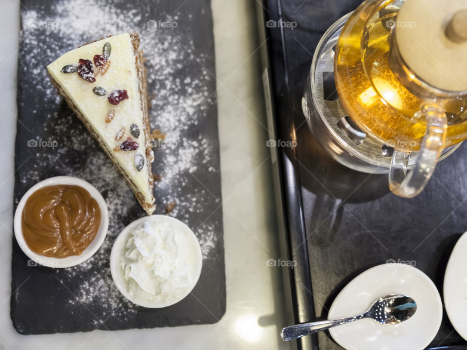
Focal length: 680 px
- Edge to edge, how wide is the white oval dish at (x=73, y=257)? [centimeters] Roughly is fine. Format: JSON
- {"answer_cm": 7}
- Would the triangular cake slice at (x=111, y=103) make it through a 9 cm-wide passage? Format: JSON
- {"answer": true}
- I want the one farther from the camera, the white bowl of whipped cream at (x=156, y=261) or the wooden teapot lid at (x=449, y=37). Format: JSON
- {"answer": "white bowl of whipped cream"}
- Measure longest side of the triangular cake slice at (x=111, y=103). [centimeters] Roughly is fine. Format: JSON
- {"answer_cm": 14}
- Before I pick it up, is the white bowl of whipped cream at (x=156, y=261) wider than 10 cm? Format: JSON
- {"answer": false}
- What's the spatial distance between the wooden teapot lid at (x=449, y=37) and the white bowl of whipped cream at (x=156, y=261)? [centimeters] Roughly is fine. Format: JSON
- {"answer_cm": 27}
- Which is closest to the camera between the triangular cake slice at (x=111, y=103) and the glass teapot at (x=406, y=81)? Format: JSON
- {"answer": "glass teapot"}
